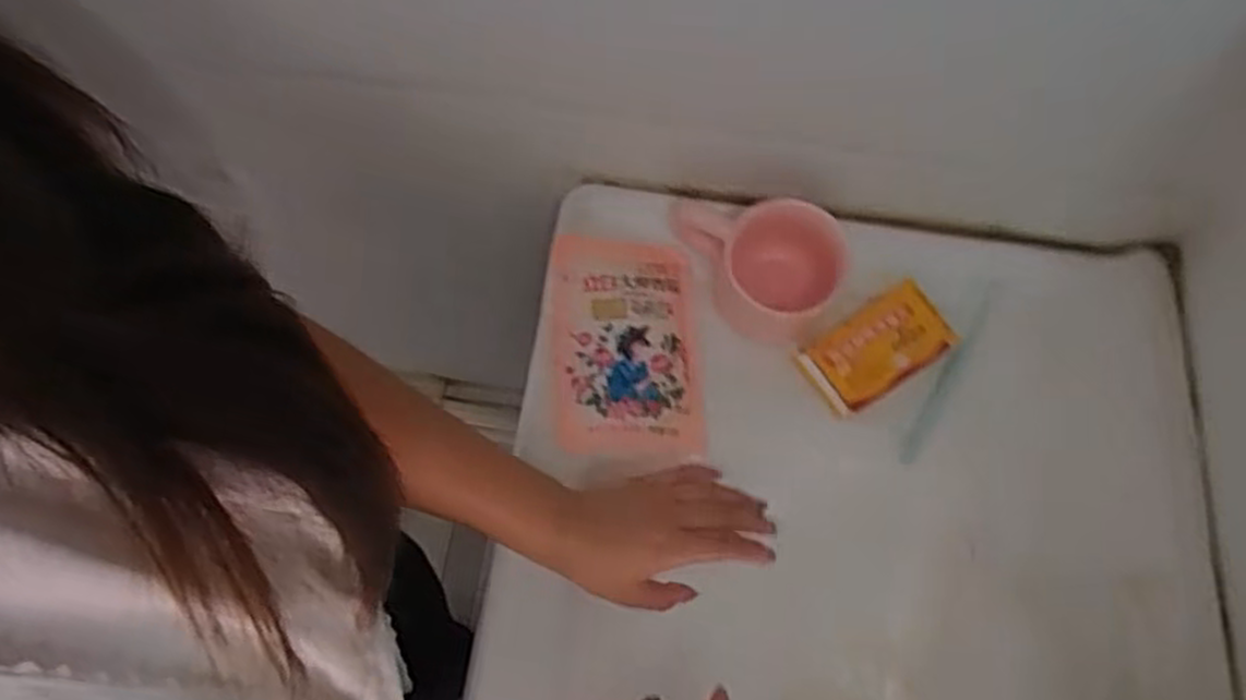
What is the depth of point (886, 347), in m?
0.63
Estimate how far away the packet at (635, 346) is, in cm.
64.1
